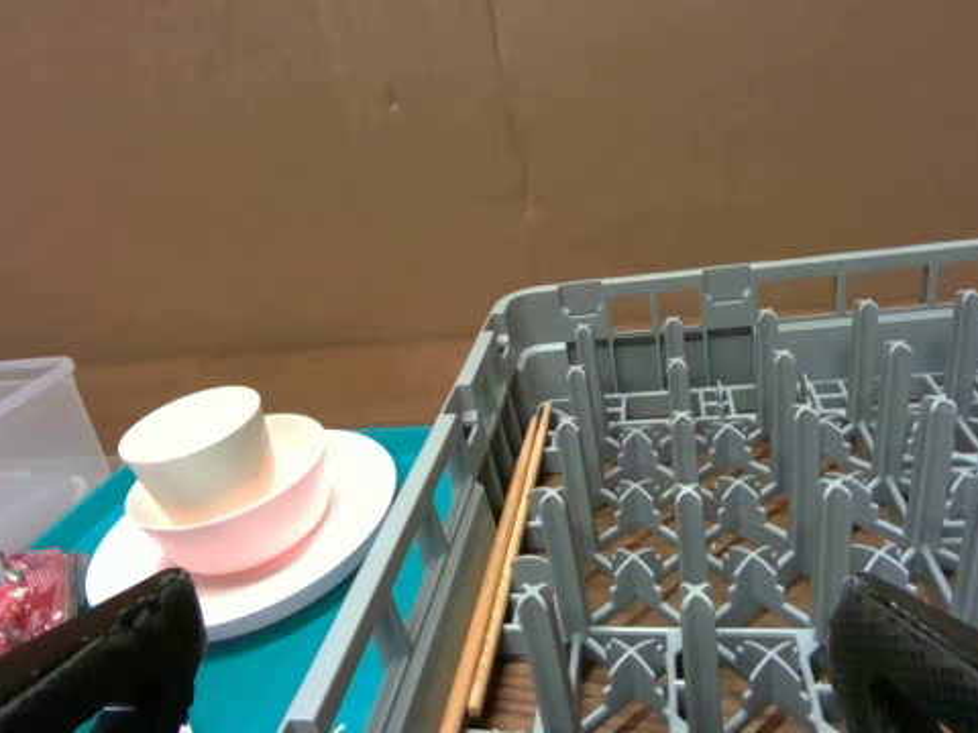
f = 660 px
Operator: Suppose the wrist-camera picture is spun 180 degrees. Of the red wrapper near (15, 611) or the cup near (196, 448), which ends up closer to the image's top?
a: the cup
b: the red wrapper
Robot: b
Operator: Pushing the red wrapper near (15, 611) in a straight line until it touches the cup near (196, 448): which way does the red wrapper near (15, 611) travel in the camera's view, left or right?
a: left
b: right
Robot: b
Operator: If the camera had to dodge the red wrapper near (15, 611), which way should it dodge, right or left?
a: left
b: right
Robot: b
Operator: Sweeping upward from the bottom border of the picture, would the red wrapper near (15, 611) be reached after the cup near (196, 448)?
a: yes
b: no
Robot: b
